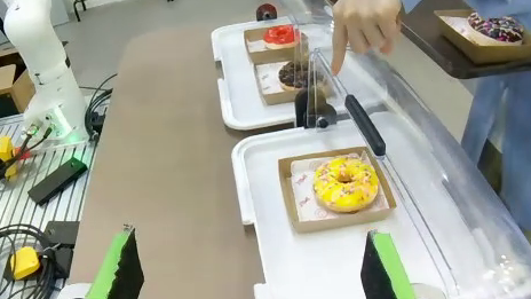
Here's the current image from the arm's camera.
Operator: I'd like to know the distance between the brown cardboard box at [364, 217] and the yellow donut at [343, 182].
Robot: About 7.2 cm.
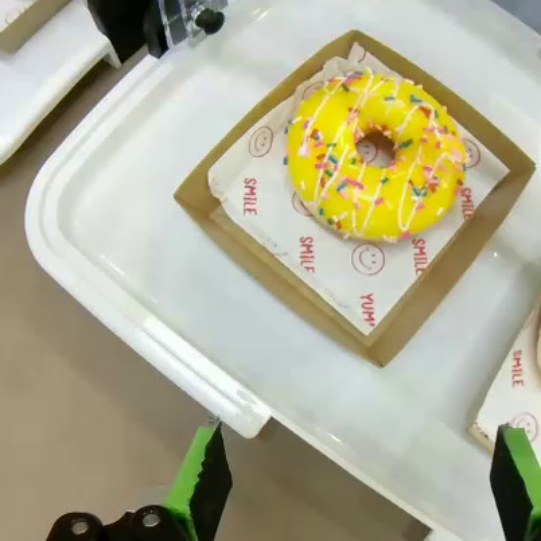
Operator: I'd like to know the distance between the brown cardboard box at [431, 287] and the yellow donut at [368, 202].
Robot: About 5.4 cm.
